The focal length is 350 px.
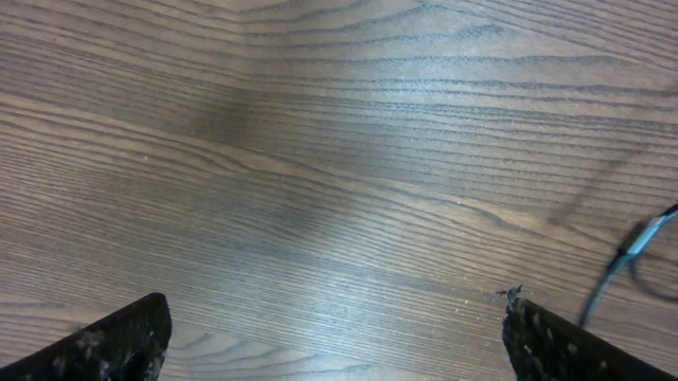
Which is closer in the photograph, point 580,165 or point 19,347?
point 580,165

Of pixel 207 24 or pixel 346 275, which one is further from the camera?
pixel 346 275

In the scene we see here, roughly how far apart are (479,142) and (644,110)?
0.393 ft

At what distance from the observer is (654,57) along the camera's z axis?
235 millimetres

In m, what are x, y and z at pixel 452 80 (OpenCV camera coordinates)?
(0.077, -0.077, 0.237)

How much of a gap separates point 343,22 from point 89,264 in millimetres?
268

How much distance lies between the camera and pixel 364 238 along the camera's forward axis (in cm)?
26.9

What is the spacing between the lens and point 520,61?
234 mm

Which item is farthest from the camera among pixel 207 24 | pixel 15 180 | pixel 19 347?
pixel 19 347

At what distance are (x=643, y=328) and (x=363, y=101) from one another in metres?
0.310

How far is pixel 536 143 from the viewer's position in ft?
0.820

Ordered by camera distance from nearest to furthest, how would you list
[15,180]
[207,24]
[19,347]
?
1. [207,24]
2. [15,180]
3. [19,347]

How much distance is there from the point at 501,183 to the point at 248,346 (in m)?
0.247

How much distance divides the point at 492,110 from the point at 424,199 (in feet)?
0.260

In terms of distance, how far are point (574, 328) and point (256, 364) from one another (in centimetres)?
28.7

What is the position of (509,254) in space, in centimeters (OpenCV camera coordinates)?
(13.4, 5.0, 27.4)

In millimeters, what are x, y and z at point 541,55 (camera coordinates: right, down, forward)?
(138, -93, 234)

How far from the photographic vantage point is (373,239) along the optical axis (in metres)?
0.269

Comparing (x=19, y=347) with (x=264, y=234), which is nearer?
(x=264, y=234)

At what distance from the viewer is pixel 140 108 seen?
23.9cm

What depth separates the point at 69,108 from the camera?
0.239m

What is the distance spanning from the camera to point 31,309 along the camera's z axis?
0.930 ft

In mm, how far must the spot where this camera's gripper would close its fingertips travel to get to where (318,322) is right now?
209

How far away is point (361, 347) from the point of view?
0.297 m

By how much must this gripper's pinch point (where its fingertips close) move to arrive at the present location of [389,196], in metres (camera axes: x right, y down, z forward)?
(0.037, -0.030, 0.164)

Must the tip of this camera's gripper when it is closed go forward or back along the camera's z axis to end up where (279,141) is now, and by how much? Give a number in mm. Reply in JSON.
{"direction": "forward", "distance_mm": 152}

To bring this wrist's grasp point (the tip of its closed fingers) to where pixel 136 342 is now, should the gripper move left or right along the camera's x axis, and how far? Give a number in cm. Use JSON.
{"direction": "left", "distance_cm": 4.7}
